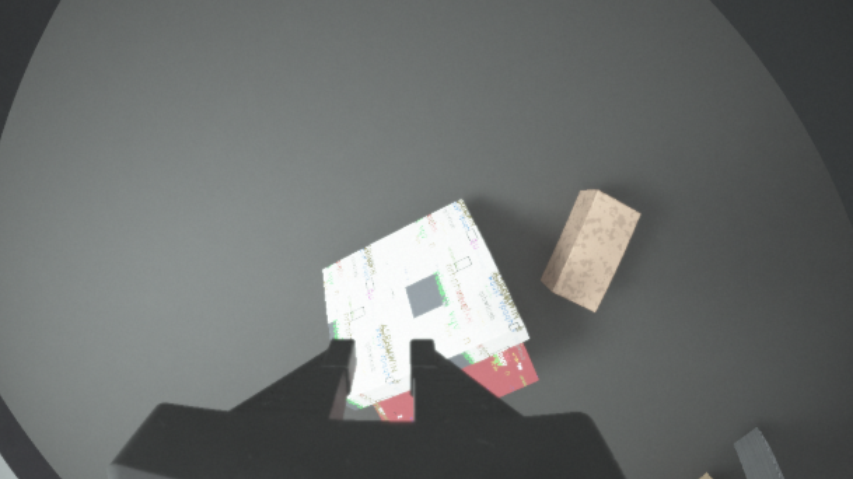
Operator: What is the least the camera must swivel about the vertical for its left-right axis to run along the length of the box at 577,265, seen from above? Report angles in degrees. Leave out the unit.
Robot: 67
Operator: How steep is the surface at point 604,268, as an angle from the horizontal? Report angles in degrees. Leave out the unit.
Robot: 0
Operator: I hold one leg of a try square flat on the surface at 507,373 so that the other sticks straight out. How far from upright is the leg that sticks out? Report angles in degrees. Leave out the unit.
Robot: 0
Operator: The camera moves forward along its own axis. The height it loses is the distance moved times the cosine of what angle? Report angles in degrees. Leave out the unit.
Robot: 7
